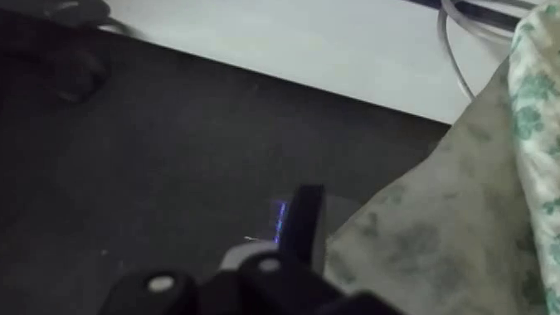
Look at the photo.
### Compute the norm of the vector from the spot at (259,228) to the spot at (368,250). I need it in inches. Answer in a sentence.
The real-world distance between the spot at (259,228) and the spot at (368,250) is approximately 16.7 inches.

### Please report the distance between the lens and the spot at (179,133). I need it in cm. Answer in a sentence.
In camera coordinates, the spot at (179,133) has a depth of 64.5 centimeters.

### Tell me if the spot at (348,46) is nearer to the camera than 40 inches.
yes

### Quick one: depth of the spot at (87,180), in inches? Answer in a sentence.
The z-distance from the camera to the spot at (87,180) is 24.6 inches.

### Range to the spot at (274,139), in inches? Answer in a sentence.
The spot at (274,139) appears at a camera distance of 25.8 inches.

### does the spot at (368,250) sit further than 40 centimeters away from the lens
no

